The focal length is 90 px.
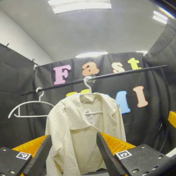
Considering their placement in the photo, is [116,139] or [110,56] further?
[110,56]

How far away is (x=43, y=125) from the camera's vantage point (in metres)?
0.981

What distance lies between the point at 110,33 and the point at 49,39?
71.52 inches

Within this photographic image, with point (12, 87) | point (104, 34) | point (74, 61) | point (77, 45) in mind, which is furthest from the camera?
point (77, 45)

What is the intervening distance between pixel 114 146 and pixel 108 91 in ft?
3.366

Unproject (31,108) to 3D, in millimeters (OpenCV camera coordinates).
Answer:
(-789, 327, 1067)

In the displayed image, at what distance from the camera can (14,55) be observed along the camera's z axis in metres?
0.982

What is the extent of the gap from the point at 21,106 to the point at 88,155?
41.49 inches

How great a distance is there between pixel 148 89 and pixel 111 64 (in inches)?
27.00

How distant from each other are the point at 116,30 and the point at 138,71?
2248mm

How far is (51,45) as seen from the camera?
2567mm

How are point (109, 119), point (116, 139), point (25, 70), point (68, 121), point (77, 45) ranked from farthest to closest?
point (77, 45)
point (25, 70)
point (109, 119)
point (68, 121)
point (116, 139)

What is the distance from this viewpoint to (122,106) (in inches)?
39.03

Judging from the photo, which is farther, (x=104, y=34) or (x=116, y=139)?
(x=104, y=34)

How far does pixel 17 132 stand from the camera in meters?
0.690

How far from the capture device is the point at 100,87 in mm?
1149

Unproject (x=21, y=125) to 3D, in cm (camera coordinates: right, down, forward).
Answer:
(-78.4, 52.7, 78.1)

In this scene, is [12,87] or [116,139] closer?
[116,139]

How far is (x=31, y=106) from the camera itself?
3.533 feet

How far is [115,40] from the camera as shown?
90.06 inches

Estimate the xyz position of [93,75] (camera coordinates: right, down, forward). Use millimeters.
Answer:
(84, -211, 1347)

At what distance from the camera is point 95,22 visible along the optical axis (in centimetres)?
172.2

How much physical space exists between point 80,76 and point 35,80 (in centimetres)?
77.5
